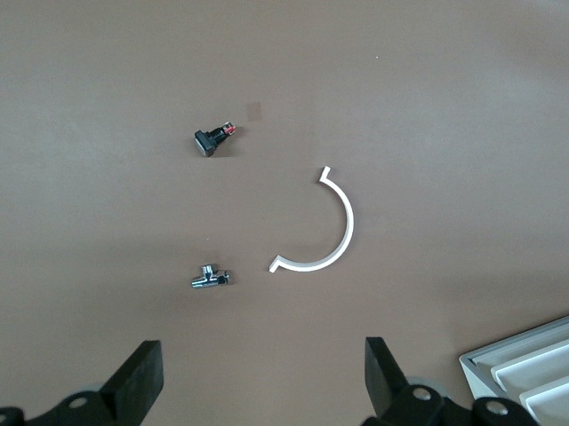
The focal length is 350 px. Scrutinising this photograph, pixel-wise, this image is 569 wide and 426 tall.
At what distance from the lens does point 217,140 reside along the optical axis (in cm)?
53.7

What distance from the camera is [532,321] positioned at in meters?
0.59

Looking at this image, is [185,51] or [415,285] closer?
[185,51]

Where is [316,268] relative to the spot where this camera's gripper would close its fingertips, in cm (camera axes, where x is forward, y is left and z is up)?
(39.9, -5.9, -2.2)

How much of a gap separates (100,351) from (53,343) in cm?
8.3

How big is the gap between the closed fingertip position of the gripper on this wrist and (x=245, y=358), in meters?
0.48

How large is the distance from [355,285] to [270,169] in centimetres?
24.1

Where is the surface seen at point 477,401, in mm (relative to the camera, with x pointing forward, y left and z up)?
(100, -56, -54)

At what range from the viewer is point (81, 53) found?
0.55 meters

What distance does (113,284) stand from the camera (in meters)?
0.59

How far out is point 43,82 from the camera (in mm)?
553

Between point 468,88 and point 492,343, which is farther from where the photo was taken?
point 492,343

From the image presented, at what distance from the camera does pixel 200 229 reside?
0.58m

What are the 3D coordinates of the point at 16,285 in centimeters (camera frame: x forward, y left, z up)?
(58.7, 46.6, -11.8)

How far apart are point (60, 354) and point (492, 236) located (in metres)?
0.77

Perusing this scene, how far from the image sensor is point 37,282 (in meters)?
0.59

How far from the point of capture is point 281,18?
54.1cm

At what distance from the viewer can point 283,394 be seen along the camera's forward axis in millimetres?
606

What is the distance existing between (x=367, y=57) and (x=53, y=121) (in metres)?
0.52

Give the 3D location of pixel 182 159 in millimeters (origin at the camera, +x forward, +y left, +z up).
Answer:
(565, 172, 95)

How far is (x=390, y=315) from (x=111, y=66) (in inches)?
24.41

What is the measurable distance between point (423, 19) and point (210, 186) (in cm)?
43.4

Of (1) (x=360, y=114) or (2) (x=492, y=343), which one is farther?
(2) (x=492, y=343)

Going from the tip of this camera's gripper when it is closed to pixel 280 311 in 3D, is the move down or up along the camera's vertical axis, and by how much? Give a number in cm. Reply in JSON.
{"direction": "down", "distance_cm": 9.9}

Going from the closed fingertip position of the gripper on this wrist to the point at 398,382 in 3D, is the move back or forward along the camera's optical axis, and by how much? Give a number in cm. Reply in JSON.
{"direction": "back", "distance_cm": 5.0}
